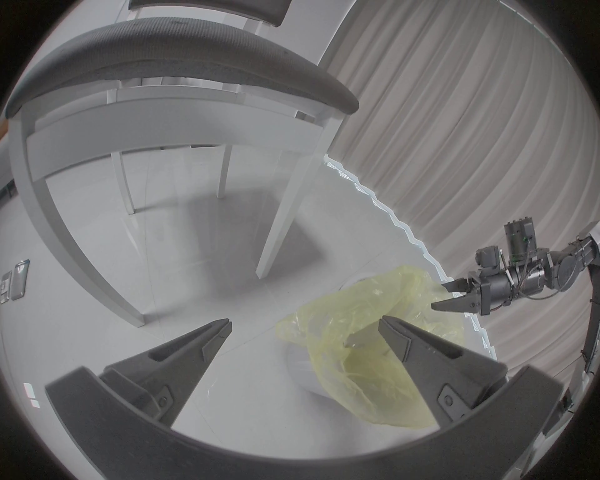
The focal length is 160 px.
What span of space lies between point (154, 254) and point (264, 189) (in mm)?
537

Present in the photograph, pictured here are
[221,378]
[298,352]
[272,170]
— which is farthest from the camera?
[272,170]

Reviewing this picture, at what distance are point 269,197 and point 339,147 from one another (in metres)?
1.113

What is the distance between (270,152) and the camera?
3.659 ft

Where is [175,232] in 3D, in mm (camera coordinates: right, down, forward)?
(-388, -29, 423)

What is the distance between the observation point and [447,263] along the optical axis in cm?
96.1

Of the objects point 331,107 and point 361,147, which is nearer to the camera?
point 331,107

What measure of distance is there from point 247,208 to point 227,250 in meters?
0.221

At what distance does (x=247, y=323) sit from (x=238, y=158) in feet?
2.944

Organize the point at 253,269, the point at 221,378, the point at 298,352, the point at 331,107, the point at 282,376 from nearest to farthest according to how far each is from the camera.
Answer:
the point at 331,107 → the point at 221,378 → the point at 282,376 → the point at 298,352 → the point at 253,269

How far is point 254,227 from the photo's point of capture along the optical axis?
0.567 metres

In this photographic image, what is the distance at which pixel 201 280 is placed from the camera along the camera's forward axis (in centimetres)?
37.1

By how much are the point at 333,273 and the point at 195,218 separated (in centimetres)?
52.1

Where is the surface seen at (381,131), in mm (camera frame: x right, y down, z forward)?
(680, -942, 1130)

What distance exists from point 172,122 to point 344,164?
5.195ft

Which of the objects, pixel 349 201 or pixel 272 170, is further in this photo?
pixel 349 201

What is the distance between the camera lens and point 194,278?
36.6cm

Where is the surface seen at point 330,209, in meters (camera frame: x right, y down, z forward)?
(0.157, -0.174, 0.870)

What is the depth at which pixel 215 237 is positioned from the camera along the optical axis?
472 mm

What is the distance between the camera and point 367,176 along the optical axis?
1.296 meters

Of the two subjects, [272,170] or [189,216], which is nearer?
[189,216]

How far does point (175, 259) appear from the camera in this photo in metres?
0.373

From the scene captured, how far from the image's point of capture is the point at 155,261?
0.342m
